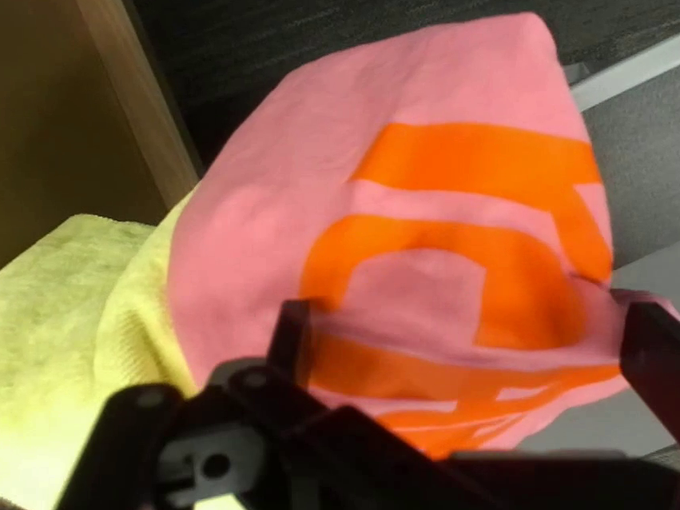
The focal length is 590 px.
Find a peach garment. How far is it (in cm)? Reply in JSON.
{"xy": [396, 203], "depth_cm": 15.7}
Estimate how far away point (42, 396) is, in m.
0.190
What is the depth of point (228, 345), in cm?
17.2
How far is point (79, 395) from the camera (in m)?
0.182
